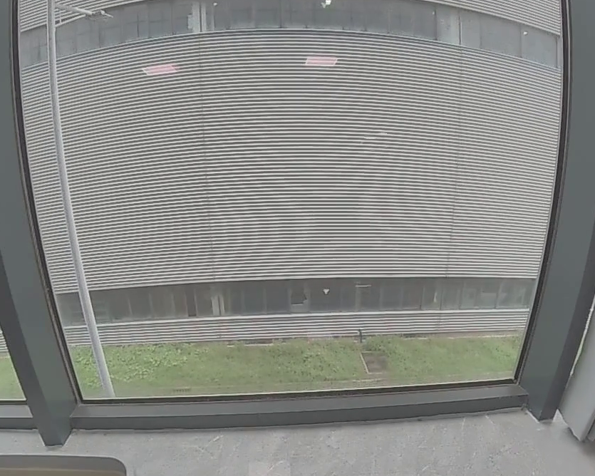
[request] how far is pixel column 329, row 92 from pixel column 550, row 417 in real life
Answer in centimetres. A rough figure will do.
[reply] 111 cm
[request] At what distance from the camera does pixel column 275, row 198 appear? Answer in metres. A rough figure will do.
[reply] 0.92 m
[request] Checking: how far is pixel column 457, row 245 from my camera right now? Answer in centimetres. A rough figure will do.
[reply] 98 cm
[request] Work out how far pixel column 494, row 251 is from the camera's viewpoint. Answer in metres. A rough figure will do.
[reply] 1.00 m
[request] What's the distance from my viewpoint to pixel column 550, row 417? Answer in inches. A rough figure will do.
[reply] 36 in
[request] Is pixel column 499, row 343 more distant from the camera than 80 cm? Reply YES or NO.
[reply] YES
